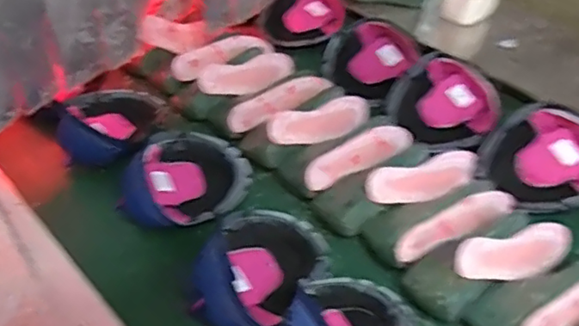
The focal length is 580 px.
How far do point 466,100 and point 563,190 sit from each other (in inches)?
8.03

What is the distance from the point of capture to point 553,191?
36.31 inches

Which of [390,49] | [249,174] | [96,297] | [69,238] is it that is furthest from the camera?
[390,49]

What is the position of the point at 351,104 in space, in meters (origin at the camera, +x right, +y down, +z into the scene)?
(0.092, -0.093, 0.974)

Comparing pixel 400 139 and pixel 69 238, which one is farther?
pixel 400 139

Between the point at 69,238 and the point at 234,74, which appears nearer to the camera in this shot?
the point at 69,238

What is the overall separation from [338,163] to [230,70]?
256 millimetres

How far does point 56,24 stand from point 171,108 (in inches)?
9.64

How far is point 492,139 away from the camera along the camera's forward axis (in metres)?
0.933

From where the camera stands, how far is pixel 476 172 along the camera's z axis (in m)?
0.922

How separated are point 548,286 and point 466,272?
9.3 cm

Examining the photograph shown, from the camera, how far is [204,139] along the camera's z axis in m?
0.884

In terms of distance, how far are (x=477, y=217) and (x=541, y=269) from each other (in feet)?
0.320

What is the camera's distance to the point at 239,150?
0.897 meters

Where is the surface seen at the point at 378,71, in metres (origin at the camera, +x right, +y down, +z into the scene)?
(0.151, -0.163, 1.100)

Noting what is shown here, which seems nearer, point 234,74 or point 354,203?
point 354,203

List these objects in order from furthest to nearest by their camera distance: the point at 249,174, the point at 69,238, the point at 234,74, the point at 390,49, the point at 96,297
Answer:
the point at 390,49, the point at 234,74, the point at 249,174, the point at 69,238, the point at 96,297

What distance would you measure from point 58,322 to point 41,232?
0.473ft

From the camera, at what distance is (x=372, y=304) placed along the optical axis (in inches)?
28.97

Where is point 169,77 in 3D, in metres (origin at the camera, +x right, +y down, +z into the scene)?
(-0.215, -0.150, 1.000)

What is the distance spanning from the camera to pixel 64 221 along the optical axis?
0.786 m

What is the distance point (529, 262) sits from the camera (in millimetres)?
792

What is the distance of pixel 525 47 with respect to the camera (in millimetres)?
1165
